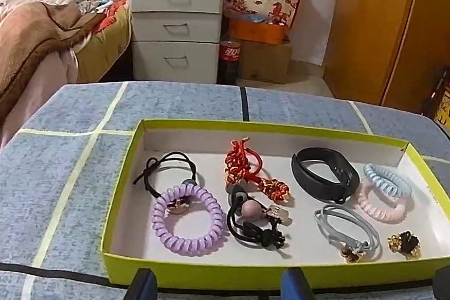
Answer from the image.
Hit the black wristband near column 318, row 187 sideways toward the nearest side edge of the frame. Which way is that, right or left?
right
Which of the two gets the smaller horizontal pixel coordinate, the purple coil or the black wristband?
the purple coil
